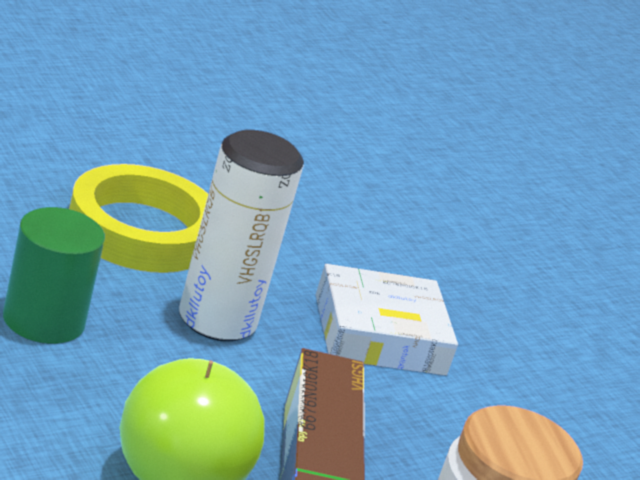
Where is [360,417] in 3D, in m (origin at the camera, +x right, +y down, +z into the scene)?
(0.024, 0.104, 0.959)

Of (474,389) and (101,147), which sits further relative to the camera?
(101,147)

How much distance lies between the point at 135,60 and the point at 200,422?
58.2 cm

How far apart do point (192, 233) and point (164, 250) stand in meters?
0.03

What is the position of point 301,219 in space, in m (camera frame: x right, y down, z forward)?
(-0.014, -0.015, 1.233)

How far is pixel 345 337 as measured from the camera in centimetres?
107.3

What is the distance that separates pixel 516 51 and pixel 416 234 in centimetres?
44.1

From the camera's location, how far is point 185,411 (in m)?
0.88

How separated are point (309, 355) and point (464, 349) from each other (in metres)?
0.17

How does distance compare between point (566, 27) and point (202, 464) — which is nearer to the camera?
point (202, 464)

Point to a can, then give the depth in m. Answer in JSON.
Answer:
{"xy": [240, 234], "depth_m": 1.021}

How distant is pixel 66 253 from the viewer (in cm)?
98.1

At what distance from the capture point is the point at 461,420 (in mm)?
1060

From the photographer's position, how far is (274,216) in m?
1.02

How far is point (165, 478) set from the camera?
88.6 centimetres

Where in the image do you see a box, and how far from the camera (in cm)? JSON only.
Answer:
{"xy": [385, 319], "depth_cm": 108.9}

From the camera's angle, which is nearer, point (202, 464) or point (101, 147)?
point (202, 464)

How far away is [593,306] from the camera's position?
1234 millimetres

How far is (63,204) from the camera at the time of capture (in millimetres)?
1163
